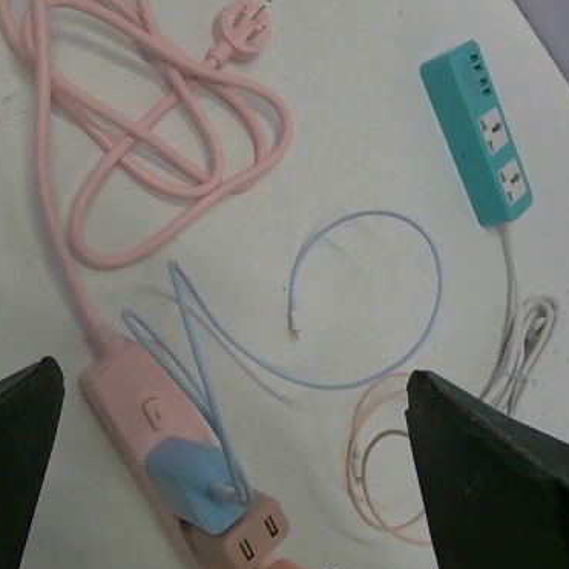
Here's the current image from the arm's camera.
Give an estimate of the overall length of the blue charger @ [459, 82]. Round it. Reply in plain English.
Measured end to end, the blue charger @ [459, 82] is approximately 16 cm.
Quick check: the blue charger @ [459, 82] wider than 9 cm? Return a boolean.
false
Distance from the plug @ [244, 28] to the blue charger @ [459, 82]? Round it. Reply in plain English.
Straight-line distance, the blue charger @ [459, 82] to the plug @ [244, 28]: 21 cm.
